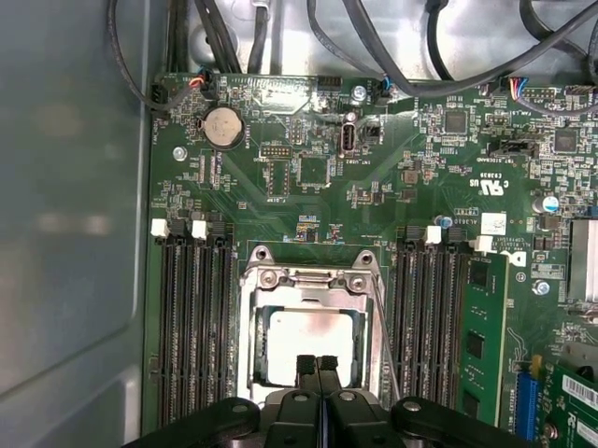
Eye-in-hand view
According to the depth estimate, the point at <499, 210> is 7.7 in from the camera.
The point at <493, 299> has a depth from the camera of 6.6 in.
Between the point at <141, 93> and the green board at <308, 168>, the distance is 3.5 in.
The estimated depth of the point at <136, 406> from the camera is 7.9 in.
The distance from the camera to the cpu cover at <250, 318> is 7.7 in.
